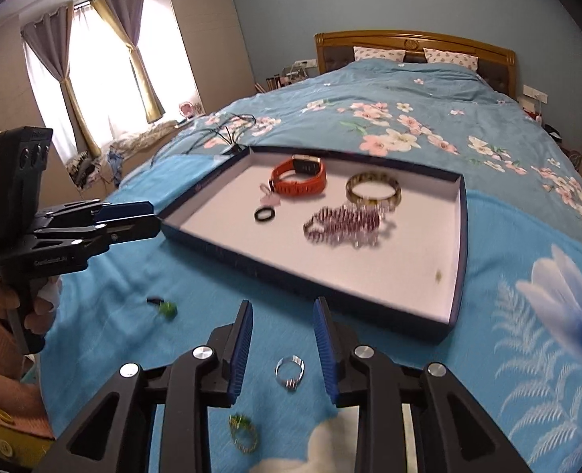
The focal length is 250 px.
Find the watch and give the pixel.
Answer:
[301,177]

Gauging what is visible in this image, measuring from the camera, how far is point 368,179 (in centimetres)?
28.0

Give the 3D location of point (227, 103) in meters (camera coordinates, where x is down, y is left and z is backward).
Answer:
(-1.471, 0.686, -2.373)

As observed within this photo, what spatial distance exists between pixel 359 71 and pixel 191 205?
67.16 inches

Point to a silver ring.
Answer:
[289, 372]

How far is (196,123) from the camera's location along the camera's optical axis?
1.058m

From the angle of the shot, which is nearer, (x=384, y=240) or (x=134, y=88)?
(x=384, y=240)

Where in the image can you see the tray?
(458, 250)

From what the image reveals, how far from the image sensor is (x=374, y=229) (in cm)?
21.2

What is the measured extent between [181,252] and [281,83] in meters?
2.457

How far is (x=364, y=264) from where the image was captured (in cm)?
19.3

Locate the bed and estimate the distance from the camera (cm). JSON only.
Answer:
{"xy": [421, 101], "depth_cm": 79.6}

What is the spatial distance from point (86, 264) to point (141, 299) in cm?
9.8

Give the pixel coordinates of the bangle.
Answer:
(374, 190)

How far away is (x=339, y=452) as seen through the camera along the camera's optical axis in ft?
0.311

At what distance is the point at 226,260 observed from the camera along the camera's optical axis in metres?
0.206

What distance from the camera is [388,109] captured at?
2.209 ft

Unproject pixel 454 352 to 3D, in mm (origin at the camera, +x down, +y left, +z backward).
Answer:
(74, -109, -123)

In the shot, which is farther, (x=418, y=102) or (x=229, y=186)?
(x=418, y=102)

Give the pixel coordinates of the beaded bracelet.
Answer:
(341, 224)

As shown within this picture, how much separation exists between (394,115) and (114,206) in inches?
29.36

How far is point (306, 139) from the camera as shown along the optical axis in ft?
1.763

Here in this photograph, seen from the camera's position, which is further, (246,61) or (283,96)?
(246,61)
